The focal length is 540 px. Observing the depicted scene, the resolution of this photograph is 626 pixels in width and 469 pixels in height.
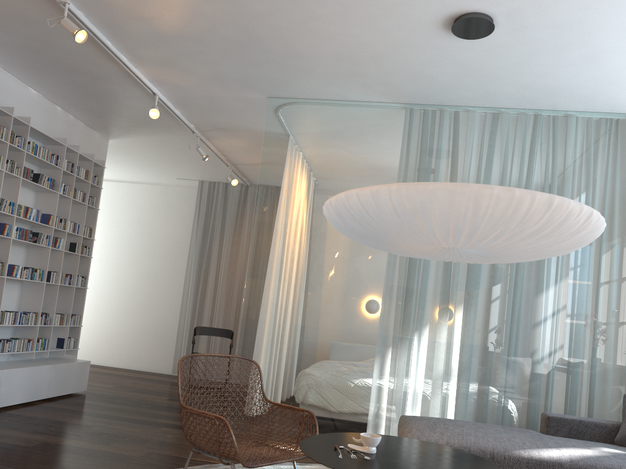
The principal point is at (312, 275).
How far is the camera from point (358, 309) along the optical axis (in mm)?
4176

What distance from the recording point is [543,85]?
147 inches

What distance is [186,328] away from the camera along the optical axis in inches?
292

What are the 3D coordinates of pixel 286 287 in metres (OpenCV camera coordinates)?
(-0.21, 0.10, 4.28)

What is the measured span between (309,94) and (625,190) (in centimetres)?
249

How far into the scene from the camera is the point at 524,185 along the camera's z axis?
4082 mm

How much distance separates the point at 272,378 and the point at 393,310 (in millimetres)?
1077

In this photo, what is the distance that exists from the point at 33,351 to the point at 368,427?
3.10 metres

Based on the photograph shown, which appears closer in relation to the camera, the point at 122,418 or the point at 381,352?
the point at 381,352

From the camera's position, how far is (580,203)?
7.79ft

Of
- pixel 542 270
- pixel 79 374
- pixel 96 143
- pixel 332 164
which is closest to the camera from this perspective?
pixel 542 270

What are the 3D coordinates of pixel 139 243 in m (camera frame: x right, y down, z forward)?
(-2.59, -0.46, 8.04)

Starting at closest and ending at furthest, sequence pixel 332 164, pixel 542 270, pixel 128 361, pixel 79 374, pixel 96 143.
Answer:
pixel 542 270, pixel 332 164, pixel 79 374, pixel 96 143, pixel 128 361

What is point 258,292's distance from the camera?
14.1 feet

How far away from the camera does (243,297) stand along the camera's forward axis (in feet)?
24.1

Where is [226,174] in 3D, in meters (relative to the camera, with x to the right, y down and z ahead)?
(-1.14, -1.33, 7.14)

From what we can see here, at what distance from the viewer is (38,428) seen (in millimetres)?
3935

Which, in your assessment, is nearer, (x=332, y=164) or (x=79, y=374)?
(x=332, y=164)

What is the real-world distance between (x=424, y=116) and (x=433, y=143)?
0.23 meters

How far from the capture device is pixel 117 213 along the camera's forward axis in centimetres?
815

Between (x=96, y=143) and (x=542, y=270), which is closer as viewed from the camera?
(x=542, y=270)

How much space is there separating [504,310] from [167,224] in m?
5.46

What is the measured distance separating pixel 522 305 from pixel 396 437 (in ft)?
6.07
